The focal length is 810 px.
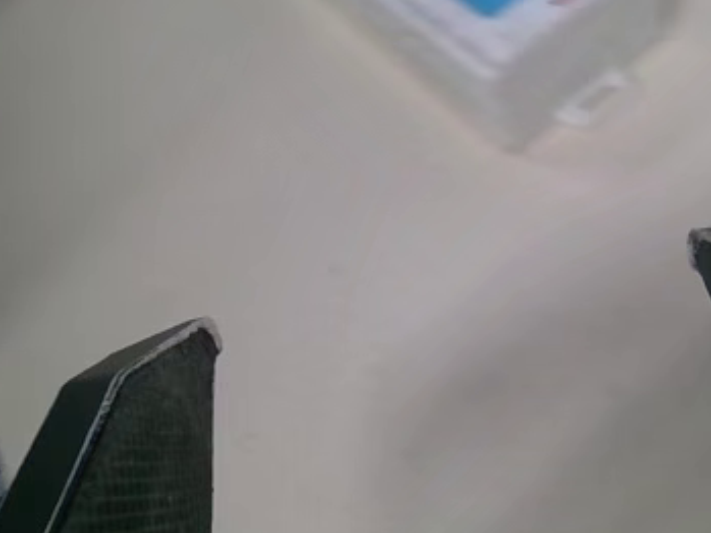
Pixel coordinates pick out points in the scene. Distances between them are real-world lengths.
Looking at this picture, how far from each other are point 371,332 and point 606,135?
7.6cm

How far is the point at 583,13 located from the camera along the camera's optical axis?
0.191m

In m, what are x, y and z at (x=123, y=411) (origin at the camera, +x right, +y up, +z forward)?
(-0.022, -0.014, 0.076)

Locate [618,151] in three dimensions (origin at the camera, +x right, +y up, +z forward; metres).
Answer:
(0.064, 0.028, 0.194)

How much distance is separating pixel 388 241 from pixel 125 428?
0.456 ft

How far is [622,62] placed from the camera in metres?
0.202

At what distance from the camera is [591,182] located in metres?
0.194

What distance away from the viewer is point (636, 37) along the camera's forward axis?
0.201m

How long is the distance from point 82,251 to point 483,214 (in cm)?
13.3

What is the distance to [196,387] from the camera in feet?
0.318

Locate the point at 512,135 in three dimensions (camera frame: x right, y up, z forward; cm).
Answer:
(3.9, 3.3, 20.1)

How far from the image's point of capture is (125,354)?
8.7 centimetres

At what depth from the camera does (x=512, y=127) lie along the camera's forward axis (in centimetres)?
19.9

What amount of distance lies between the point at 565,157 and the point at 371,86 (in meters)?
0.066

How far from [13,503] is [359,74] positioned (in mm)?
194

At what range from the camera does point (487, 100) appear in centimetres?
19.7

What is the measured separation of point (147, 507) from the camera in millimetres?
77
